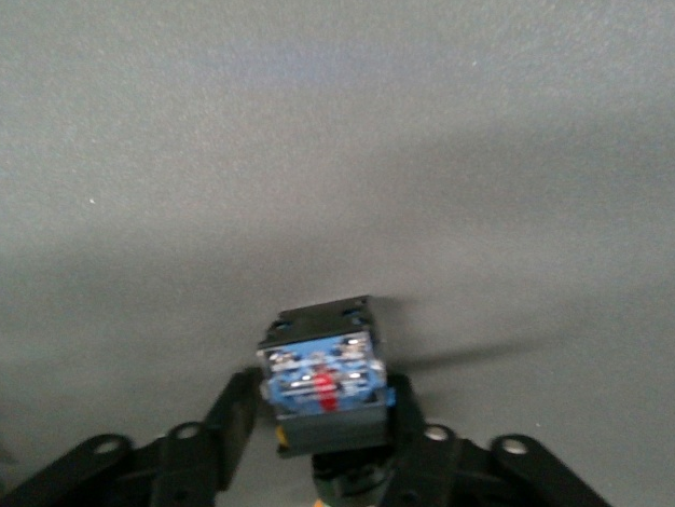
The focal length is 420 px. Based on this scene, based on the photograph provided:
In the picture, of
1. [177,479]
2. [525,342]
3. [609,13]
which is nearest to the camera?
[177,479]

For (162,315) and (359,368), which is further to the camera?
(162,315)

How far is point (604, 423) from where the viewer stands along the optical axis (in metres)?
0.15

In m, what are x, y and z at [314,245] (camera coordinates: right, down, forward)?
(-0.008, -0.003, 0.141)

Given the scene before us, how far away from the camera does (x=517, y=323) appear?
0.14 m

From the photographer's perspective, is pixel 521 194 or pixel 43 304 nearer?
pixel 521 194

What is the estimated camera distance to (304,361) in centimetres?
12.2

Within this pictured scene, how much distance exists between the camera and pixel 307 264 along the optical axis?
143 millimetres

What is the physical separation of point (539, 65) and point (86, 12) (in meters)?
0.14

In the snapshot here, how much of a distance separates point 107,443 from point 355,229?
3.66 inches

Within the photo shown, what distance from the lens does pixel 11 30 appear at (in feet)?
0.42

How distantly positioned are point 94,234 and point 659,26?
18.7 cm

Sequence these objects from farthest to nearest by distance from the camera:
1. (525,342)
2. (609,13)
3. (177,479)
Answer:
(525,342) → (609,13) → (177,479)

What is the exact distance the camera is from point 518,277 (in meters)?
0.14

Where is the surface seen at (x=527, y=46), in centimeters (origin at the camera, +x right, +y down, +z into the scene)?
(5.5, -6.0, 12.0)

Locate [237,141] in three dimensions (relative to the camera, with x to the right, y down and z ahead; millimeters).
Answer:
(-32, -36, 133)

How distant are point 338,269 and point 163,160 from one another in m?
0.07

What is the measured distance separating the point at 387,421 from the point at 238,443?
55 millimetres

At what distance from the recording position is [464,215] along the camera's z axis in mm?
135

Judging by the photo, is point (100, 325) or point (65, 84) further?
point (100, 325)

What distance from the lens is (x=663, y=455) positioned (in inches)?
6.02

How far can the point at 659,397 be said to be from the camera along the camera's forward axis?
14.7cm

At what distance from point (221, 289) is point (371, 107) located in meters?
0.08
